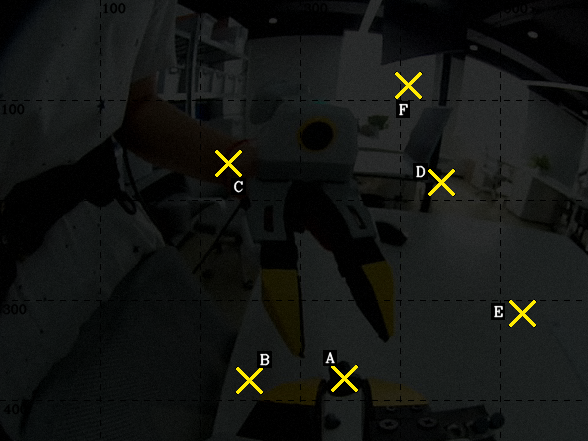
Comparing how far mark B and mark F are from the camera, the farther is mark F.
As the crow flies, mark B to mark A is 22cm.
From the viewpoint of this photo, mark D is 385cm away.
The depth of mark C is 26cm.
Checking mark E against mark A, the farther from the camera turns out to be mark E.
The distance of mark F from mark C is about 439cm.
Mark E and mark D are 420cm apart.
